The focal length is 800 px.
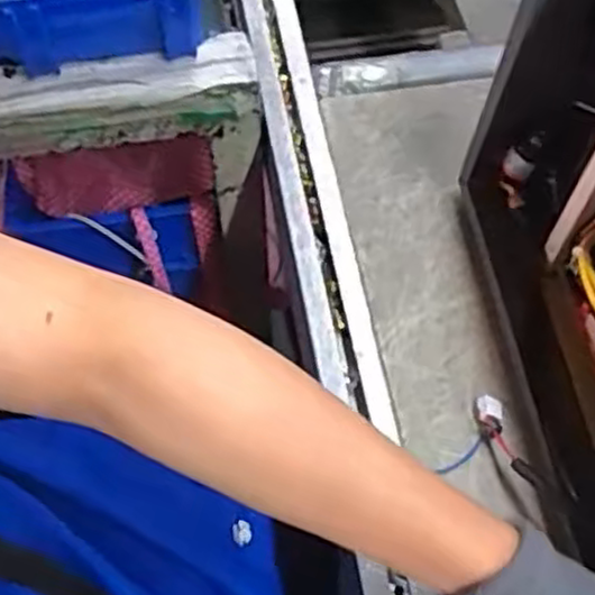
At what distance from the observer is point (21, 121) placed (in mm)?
552

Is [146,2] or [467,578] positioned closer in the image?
[467,578]

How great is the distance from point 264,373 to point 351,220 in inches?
8.54

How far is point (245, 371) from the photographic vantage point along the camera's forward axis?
0.34 metres

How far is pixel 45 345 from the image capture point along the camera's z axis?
0.32 meters

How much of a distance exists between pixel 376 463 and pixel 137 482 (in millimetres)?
264

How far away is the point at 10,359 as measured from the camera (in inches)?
12.59

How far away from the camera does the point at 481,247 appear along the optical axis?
1.713ft

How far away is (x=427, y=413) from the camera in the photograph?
1.524ft

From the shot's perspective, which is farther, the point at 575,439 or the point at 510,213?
the point at 510,213

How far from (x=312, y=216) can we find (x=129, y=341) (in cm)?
24.4

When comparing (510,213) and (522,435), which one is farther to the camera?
(510,213)

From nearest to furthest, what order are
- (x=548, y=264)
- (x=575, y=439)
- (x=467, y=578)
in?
(x=467, y=578)
(x=575, y=439)
(x=548, y=264)

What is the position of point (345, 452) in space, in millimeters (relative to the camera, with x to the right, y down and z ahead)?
(20, 66, 334)

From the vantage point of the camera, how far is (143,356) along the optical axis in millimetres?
330

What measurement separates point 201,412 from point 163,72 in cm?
31.6

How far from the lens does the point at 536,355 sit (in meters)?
0.48

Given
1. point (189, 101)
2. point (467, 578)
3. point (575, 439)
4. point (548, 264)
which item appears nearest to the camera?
point (467, 578)

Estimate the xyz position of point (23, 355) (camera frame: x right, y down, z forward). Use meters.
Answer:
(-0.111, 0.024, 0.320)

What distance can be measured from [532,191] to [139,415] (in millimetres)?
303

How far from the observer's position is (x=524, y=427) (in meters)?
0.46

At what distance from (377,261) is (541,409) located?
14.0 centimetres

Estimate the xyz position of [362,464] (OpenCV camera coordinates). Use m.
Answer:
(0.027, 0.071, 0.334)
